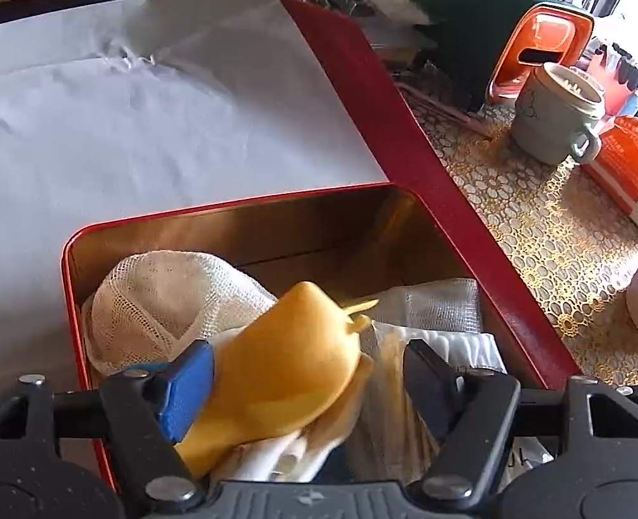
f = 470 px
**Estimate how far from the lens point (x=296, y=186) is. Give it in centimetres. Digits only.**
32.9

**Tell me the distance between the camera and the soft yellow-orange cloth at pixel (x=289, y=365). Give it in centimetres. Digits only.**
12.7

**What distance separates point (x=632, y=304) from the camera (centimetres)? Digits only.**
33.4

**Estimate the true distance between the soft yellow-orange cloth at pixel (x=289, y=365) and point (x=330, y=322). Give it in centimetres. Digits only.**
1.8

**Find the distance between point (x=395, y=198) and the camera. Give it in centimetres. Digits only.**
25.5

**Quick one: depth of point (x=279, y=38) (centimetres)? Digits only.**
37.5

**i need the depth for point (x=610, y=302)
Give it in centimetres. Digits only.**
34.1

